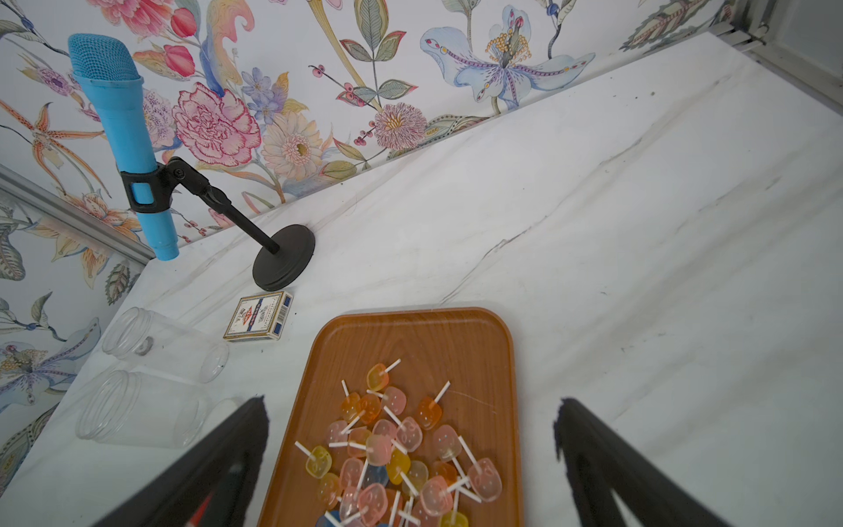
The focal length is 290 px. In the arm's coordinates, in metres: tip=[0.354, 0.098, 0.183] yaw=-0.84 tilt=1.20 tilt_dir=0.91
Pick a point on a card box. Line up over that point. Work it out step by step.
Card box: at (259, 317)
Spot straight below the gripper: (510, 475)
Offset right in the image ≈ -0.297 m
Offset up in the image ≈ 0.172 m
Image right, in the arm's axes = (cos(yaw), sin(yaw)) = (cos(-0.84), sin(-0.84)) = (0.667, -0.745)
Image up, in the arm's axes = (-sin(yaw), cos(yaw)) = (0.745, 0.667)
Move = offset right * image right + offset up * image up = -0.297 * (0.667, -0.745) + 0.172 * (0.745, 0.667) = (-0.070, 0.336) m
Target = tip + move = (0.354, 0.098) + (-0.070, 0.336) = (0.284, 0.434) m
Length of the move = sqrt((-0.070)^2 + 0.336^2) = 0.343 m
Lined up before moving (within 0.02 m)? 0.343 >= 0.02, so no
